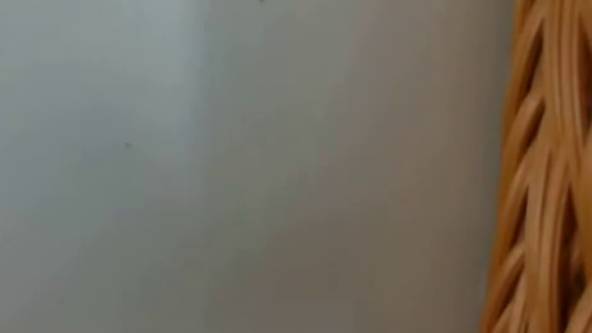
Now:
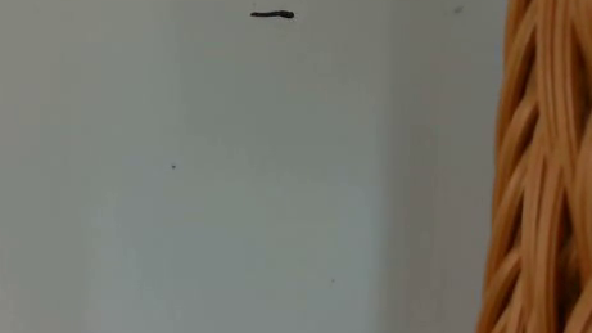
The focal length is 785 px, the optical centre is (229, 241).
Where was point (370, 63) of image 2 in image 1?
out of view
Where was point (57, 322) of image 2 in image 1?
out of view
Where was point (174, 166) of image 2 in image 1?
out of view
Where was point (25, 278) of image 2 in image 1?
out of view
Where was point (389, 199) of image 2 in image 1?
out of view
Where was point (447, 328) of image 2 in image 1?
out of view
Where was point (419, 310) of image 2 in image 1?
out of view
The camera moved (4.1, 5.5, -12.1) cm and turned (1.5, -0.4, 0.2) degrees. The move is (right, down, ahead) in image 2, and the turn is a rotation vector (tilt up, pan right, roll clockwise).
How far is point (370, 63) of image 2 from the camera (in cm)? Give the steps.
In image 1: out of view, so can't triangulate
Estimated depth ≈ 26.2 cm
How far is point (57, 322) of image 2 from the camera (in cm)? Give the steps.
In image 1: out of view, so can't triangulate
Estimated depth ≈ 25.0 cm
